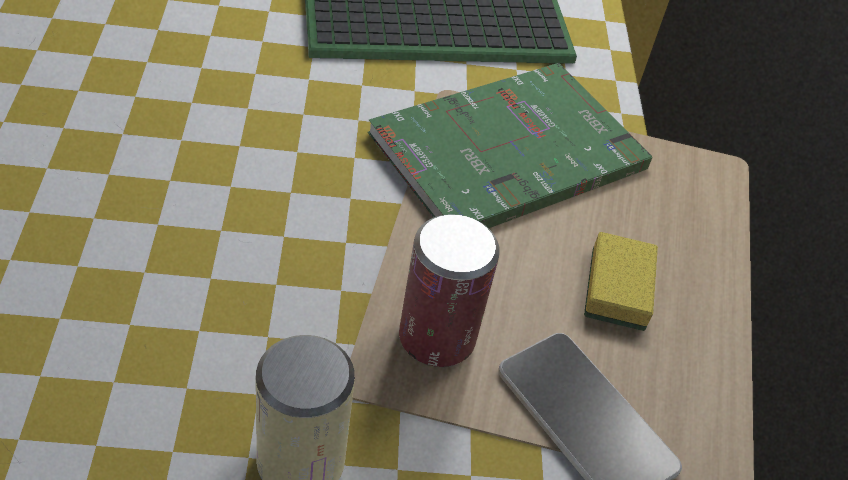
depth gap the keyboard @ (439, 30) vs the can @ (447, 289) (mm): 369
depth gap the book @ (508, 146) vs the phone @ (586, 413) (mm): 191
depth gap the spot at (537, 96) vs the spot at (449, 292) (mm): 304
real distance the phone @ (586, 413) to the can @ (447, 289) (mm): 163
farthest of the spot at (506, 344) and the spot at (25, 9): spot at (25, 9)
